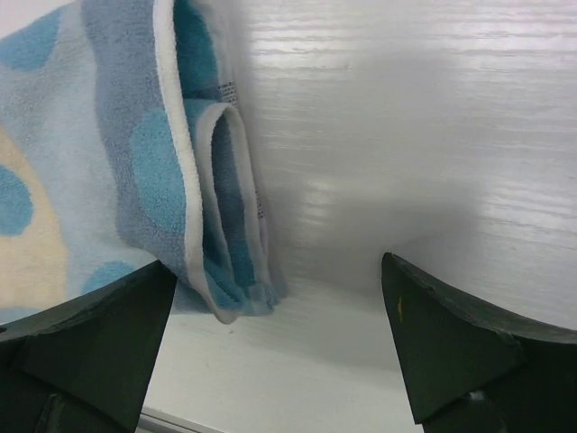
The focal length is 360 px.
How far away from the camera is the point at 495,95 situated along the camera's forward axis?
0.385 feet

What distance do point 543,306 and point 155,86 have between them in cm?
16.4

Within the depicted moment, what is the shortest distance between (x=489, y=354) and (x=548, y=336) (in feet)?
0.036

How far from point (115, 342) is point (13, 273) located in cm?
14.2

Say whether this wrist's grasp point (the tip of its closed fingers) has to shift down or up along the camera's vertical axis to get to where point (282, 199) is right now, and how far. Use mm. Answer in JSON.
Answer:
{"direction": "up", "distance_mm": 27}

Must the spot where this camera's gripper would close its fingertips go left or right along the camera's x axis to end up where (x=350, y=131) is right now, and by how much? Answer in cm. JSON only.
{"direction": "right", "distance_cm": 2.8}

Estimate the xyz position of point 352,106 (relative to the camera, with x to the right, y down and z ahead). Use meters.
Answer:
(0.023, -0.042, 0.132)

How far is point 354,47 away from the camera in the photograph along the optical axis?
4.93 inches

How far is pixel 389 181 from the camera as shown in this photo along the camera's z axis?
137 millimetres

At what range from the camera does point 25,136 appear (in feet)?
0.511

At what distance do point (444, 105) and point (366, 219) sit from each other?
51 millimetres

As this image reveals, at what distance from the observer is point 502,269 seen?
13.6 centimetres

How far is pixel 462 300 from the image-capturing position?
94 millimetres

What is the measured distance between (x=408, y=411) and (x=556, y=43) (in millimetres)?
163

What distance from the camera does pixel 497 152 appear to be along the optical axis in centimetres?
12.3

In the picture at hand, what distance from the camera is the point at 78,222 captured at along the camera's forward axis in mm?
165

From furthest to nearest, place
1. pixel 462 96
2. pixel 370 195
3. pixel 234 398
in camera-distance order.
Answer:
pixel 234 398 > pixel 370 195 > pixel 462 96

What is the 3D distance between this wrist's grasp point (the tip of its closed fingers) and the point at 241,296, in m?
0.023

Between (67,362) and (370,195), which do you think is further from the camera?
(370,195)

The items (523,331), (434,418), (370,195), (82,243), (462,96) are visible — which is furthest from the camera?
(82,243)

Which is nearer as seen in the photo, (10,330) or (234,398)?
(10,330)

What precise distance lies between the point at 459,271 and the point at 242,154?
99 millimetres

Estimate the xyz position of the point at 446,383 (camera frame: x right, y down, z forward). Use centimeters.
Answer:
(4.0, 4.2, 8.9)

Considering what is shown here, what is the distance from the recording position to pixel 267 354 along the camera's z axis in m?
0.187

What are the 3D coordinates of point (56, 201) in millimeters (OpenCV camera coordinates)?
(-110, -8, 165)

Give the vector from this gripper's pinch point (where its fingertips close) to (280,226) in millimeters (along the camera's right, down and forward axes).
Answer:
(1, -16, 9)

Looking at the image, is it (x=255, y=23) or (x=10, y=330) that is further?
(x=255, y=23)
